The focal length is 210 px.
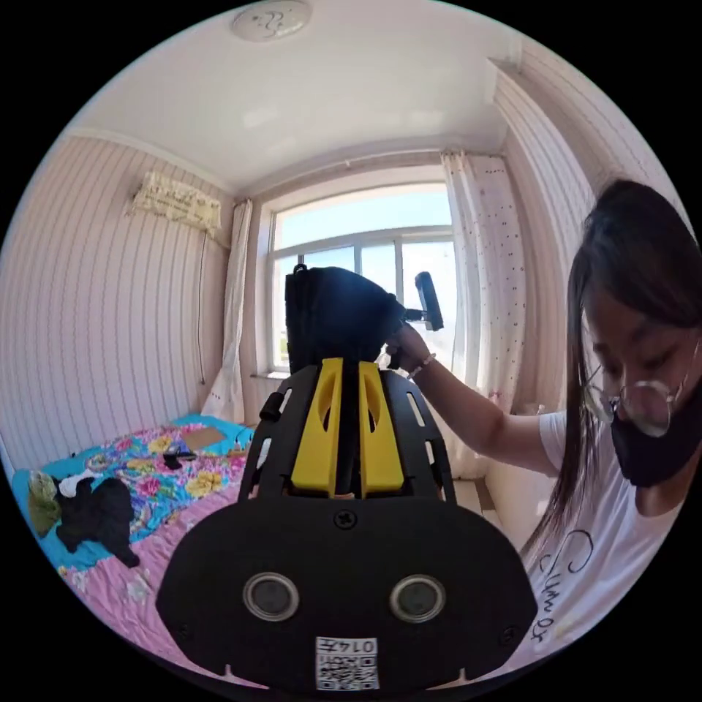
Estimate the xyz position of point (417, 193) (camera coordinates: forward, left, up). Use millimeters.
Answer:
(1618, -627, 1652)

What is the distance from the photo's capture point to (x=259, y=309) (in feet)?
7.036

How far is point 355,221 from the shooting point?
186.8 centimetres

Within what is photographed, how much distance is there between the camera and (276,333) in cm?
230.0

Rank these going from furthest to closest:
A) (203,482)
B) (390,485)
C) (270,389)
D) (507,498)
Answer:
(270,389)
(507,498)
(203,482)
(390,485)

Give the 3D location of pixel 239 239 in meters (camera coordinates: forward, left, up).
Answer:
(1.948, 1.347, 1.385)

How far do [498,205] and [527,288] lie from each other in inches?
27.94

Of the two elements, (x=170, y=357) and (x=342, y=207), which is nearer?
(x=170, y=357)

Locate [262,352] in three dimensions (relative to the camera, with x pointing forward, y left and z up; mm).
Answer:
(2210, 1057, 69)

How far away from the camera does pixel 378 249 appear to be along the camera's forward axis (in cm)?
185.4

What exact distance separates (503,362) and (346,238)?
6.088 ft

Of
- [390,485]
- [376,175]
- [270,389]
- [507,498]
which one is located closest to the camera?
[390,485]

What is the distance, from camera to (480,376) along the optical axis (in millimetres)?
1381

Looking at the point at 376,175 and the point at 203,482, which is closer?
the point at 203,482

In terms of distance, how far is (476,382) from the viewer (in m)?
1.403

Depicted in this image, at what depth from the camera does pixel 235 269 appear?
1.977 metres

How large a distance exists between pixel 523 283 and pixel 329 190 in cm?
205.8

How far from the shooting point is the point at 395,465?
0.219ft

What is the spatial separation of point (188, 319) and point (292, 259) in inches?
51.99

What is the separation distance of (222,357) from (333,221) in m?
1.975

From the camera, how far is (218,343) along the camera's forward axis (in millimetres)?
2048

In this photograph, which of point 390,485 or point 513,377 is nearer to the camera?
point 390,485

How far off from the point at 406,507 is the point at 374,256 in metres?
2.114
